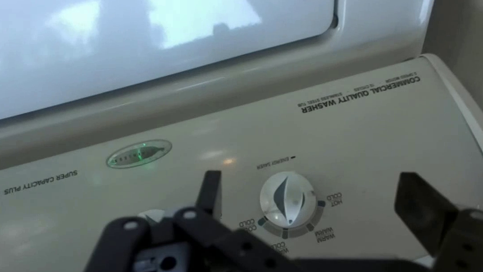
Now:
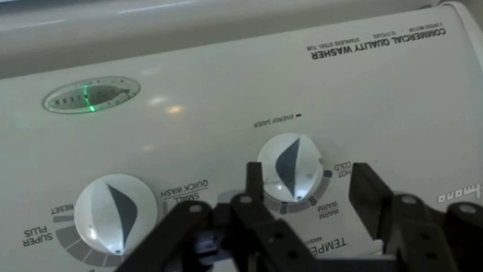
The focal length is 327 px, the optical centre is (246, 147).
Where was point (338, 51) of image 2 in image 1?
[324, 104]
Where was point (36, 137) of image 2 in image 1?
[101, 186]
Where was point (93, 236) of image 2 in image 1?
hidden
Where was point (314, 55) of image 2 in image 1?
[304, 110]
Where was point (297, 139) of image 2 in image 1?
[287, 176]
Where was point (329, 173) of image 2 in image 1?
[322, 203]
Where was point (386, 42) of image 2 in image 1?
[366, 93]
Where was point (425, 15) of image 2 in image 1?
[400, 67]
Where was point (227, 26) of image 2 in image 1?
[237, 95]
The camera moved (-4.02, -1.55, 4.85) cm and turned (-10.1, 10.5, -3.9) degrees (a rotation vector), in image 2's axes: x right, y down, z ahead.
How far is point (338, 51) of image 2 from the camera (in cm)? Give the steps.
In image 1: (324, 104)
Lens distortion: small
Corrected for the turn = (324, 104) rotated by (10.1, -10.5, 3.9) degrees = (269, 49)
Parallax in x = 269 - 338 = -69 px
Pixels from centre = 269 - 246 = 23 px
Depth = (focal length * move right - pixels from centre * move ahead) / parallax = (327 * (-4.02) - 23 * 4.85) / (-69) = (-1314.54 - 111.55) / (-69) = -1426.09 / (-69) = 20.7 cm
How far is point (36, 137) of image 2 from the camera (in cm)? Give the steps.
In image 1: (101, 186)
Lens distortion: small
Corrected for the turn = (101, 186) rotated by (10.1, -10.5, 3.9) degrees = (22, 116)
Parallax in y = 116 - 137 = -21 px
Pixels from centre = 116 - 147 = -31 px
Depth = (focal length * move down - pixels from centre * move ahead) / parallax = (327 * (-1.55) - (-31) * 4.85) / (-21) = (-506.85 - (-150.35)) / (-21) = -356.5 / (-21) = 17.0 cm
